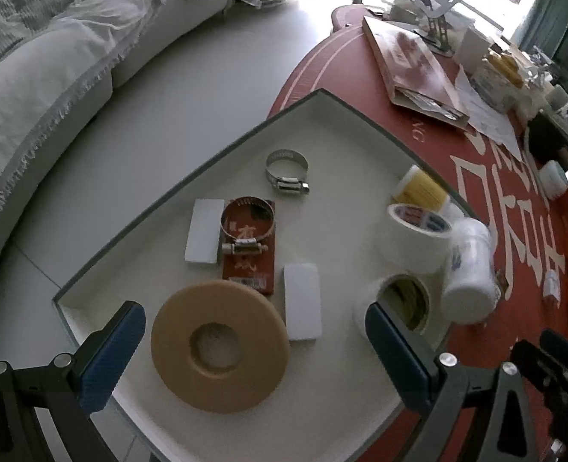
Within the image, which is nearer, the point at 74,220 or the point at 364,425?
the point at 364,425

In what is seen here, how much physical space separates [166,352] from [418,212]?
0.654 feet

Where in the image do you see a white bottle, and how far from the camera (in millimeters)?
(471, 271), 132 millimeters

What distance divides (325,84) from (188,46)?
1.173m

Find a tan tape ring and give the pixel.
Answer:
(219,346)

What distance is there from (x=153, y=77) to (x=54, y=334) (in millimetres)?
1059

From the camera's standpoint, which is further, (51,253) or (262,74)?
(262,74)

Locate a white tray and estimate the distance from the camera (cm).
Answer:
[329, 124], 23.7 cm

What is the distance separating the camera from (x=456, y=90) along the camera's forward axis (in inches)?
13.05

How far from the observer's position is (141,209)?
2.168 feet

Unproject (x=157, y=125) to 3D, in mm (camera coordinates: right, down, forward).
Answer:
(-433, -370, 789)

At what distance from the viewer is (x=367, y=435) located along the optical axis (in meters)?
0.128

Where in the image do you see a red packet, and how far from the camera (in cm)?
(251, 253), 17.2 cm

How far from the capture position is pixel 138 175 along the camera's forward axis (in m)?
0.703

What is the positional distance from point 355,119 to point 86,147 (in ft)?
3.082

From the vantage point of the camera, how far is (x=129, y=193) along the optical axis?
2.217 ft

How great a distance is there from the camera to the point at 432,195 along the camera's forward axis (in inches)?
7.27

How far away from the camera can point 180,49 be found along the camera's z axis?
100.9cm

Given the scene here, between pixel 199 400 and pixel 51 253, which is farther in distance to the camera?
pixel 51 253

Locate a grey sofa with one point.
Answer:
(26, 116)

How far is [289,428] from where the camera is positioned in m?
0.140

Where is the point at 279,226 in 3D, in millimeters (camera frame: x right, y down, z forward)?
(-3, -3, 195)

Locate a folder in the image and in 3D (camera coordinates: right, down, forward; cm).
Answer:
[411, 64], at (19.7, -24.3, 30.1)
